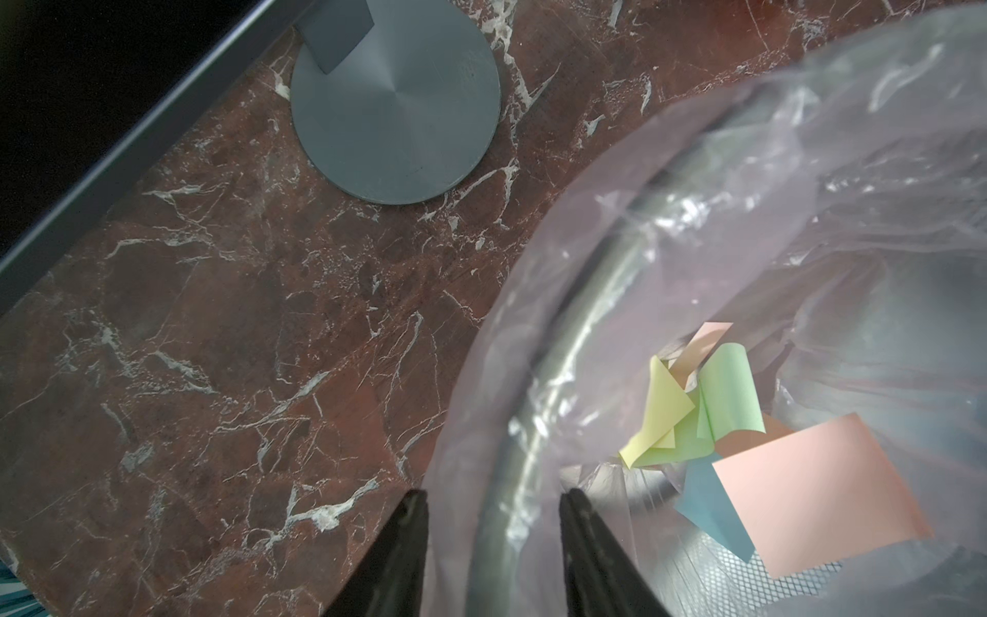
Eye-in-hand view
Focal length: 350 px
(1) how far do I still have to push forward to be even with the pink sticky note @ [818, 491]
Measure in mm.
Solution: roughly 52 millimetres
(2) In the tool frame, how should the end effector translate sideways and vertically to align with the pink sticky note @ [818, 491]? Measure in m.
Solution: right by 0.162 metres, down by 0.066 metres
